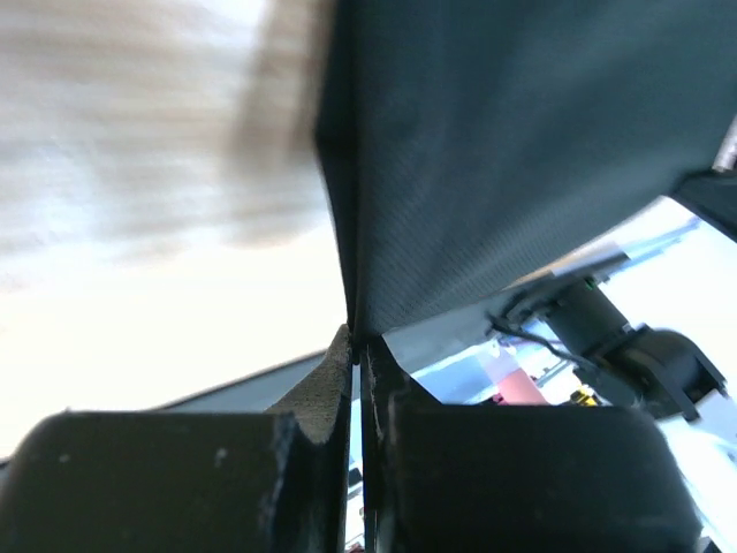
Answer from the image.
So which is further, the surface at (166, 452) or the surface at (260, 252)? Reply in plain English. In this photo, of the surface at (166, 452) and the surface at (260, 252), the more distant one is the surface at (260, 252).
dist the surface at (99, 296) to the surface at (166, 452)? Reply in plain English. The surface at (99, 296) and the surface at (166, 452) sit about 5.0 inches from each other.
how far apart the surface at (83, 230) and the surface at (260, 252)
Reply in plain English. The Euclidean distance from the surface at (83, 230) to the surface at (260, 252) measures 2.3 inches.
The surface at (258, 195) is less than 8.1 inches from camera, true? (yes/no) Yes
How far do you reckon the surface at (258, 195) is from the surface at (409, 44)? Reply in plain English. A string stretched from the surface at (258, 195) to the surface at (409, 44) would measure 2.4 inches.
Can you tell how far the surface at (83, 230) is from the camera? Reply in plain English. The camera depth at the surface at (83, 230) is 4.6 inches.
